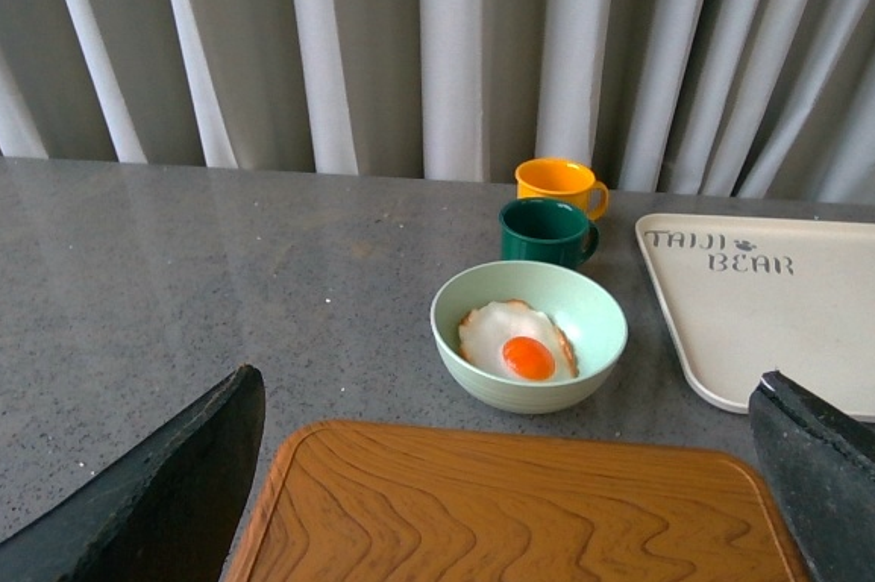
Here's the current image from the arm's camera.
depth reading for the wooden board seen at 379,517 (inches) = 13
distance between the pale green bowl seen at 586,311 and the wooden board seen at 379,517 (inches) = 8
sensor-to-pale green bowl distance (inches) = 17
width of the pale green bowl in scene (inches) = 5
